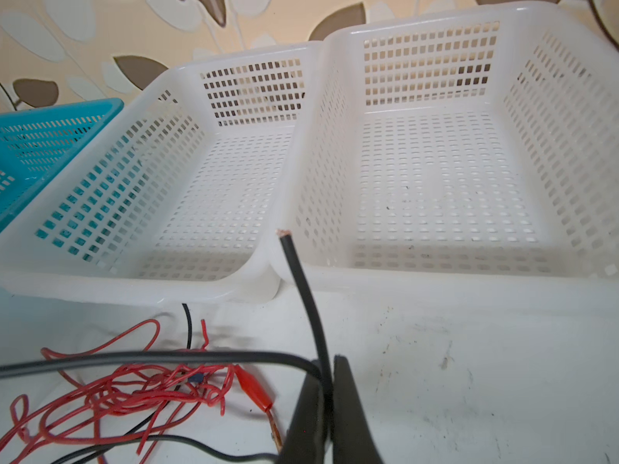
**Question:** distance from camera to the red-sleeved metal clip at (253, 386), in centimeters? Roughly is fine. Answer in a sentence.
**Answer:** Measured from the camera, the red-sleeved metal clip at (253, 386) is 22 cm away.

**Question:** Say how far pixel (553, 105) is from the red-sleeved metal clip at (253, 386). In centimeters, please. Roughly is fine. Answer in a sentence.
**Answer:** The segment joining pixel (553, 105) and the red-sleeved metal clip at (253, 386) has a length of 37 cm.

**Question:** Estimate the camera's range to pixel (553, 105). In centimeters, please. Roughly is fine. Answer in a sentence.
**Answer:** The distance between the lens and pixel (553, 105) is 24 cm.

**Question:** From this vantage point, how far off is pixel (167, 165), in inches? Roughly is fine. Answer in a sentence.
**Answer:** From the viewpoint of this photo, pixel (167, 165) is 15 in away.

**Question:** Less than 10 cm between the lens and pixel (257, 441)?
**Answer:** no

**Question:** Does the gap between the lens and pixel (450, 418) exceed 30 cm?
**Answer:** no

